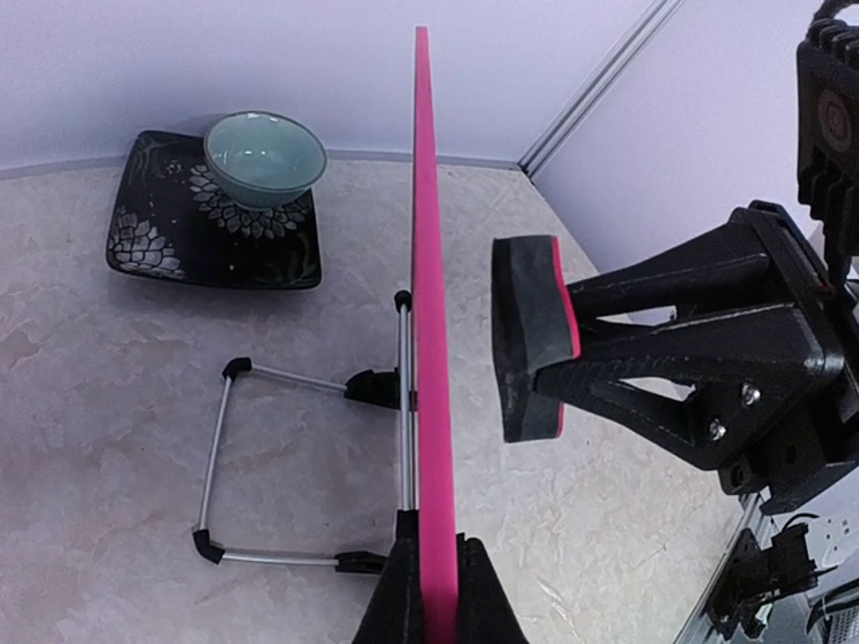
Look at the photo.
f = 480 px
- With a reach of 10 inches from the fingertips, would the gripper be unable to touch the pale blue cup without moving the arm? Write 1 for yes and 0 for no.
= 1
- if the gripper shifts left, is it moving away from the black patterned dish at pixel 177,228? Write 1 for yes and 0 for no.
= 0
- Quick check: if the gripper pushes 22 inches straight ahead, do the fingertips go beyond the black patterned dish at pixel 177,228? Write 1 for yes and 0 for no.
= 1
